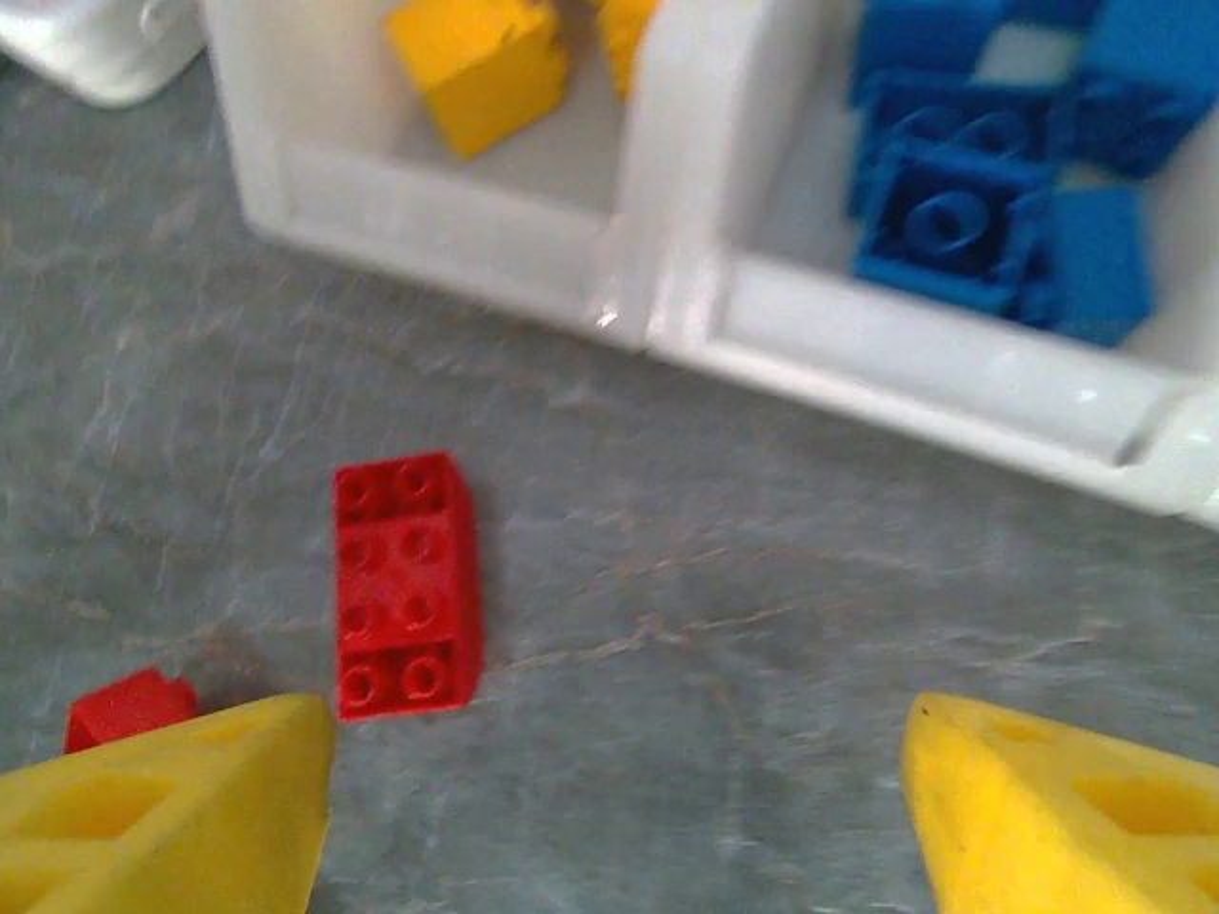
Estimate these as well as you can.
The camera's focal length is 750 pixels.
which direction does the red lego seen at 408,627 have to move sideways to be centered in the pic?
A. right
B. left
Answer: A.
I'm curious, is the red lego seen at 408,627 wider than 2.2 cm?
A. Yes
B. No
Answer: A.
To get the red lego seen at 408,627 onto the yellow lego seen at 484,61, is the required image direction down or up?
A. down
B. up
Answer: B.
